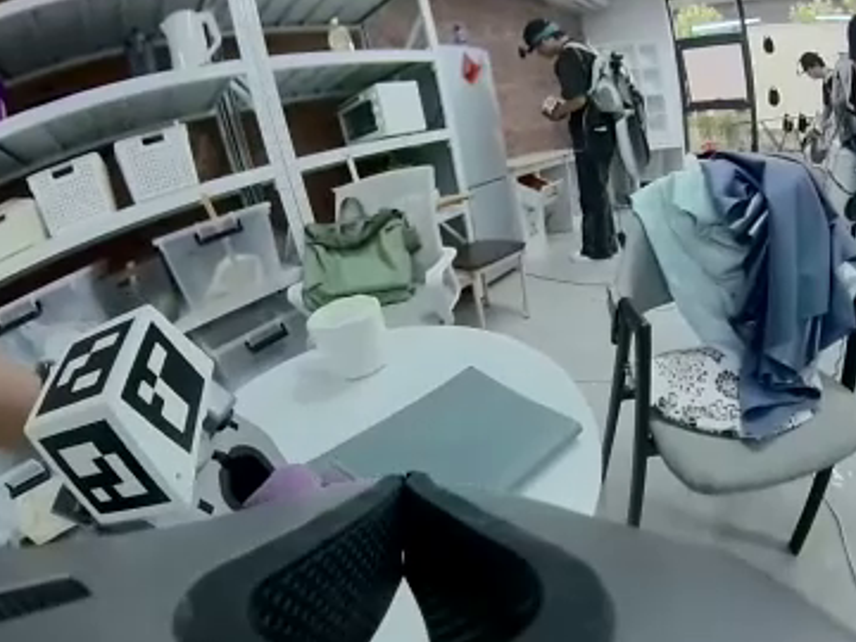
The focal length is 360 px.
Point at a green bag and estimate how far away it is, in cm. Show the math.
Location: (360, 255)
Edge pixels: (305, 255), (412, 255)
Span in pixels = 412 - 305 = 107 px
Real span ≈ 42.9 cm
Distance from the camera = focal length · real span / span in pixels = 360 · 42.9 / 107 = 144.3 cm
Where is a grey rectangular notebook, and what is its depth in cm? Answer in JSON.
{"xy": [471, 433], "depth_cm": 31.5}
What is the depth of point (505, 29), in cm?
291.8
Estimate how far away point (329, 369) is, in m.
0.52
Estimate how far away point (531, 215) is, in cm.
262.9
